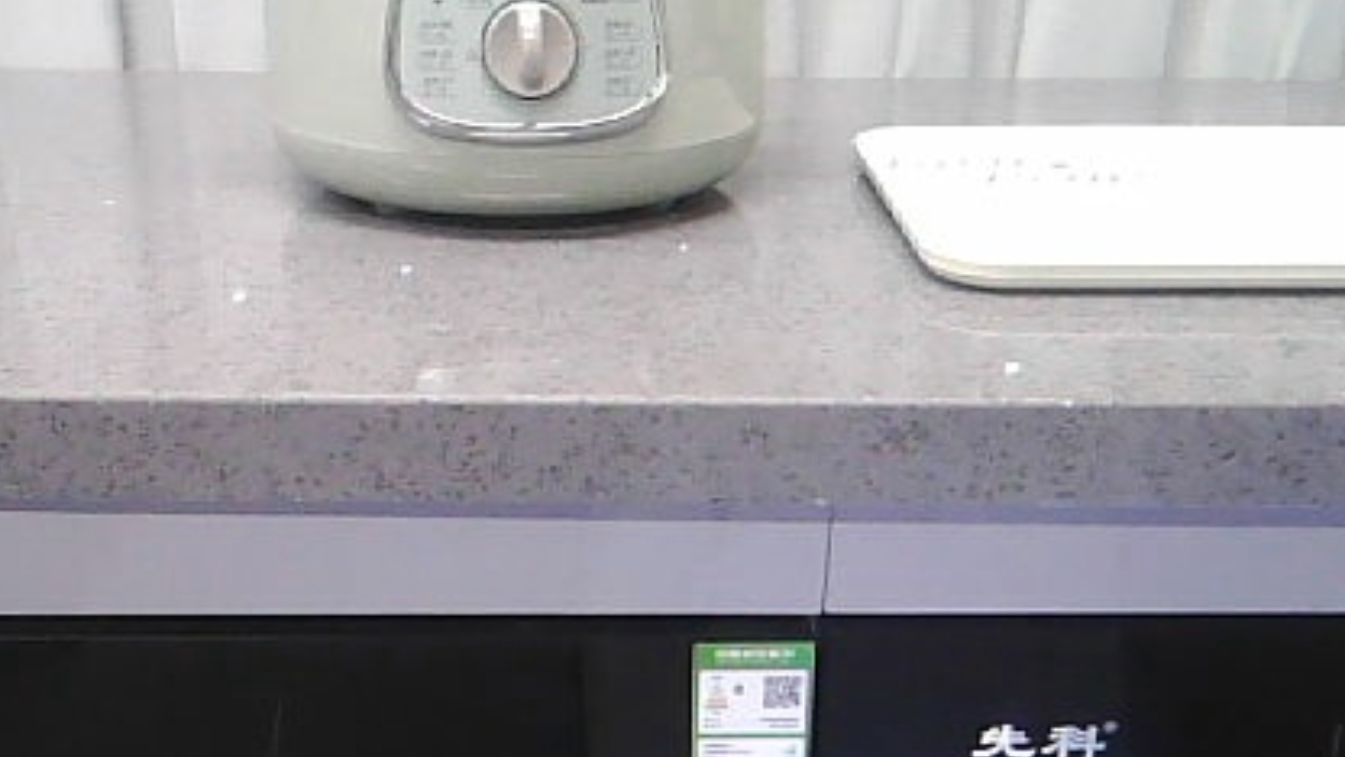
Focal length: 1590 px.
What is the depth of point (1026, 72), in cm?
111.4
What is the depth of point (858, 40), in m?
1.116
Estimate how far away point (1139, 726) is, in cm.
60.6
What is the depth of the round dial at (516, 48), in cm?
66.0
